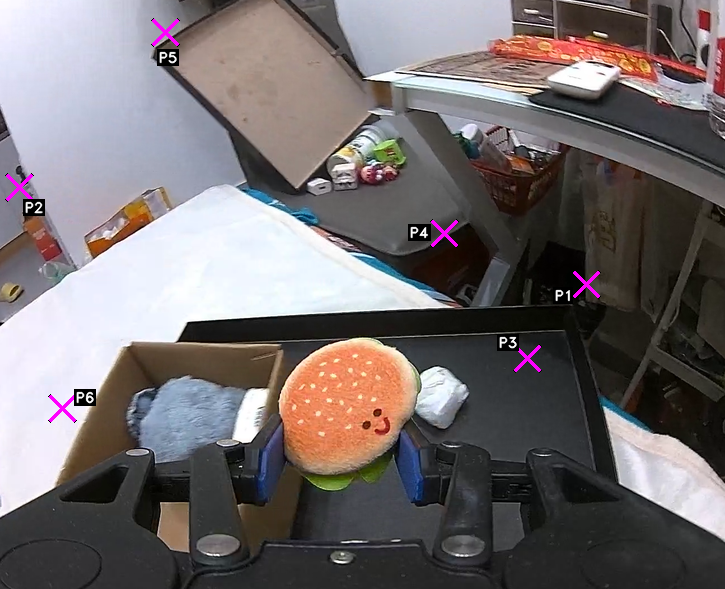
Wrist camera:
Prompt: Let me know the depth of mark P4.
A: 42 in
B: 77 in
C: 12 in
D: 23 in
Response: D: 23 in

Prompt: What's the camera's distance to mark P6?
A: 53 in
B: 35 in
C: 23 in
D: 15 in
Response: D: 15 in

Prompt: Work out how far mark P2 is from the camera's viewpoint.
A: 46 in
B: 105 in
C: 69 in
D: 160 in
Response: C: 69 in

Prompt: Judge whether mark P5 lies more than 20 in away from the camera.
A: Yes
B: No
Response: A: Yes

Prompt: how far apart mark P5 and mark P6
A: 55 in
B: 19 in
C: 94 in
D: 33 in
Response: A: 55 in

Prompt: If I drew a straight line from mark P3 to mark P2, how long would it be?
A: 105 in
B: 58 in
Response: A: 105 in

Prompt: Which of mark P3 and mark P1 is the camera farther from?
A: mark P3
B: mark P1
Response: B: mark P1

